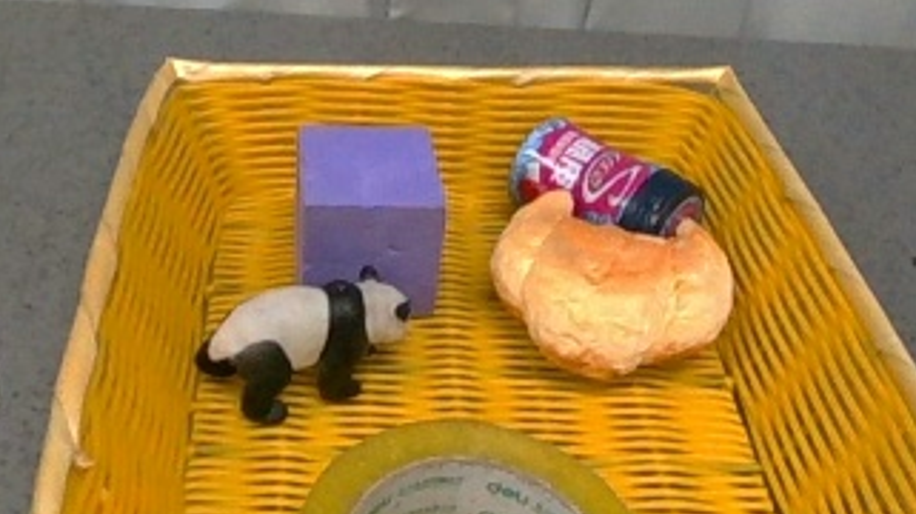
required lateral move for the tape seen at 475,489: Right.
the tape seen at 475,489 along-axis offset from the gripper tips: 18 centimetres.
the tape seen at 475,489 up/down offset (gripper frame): 22 centimetres down.
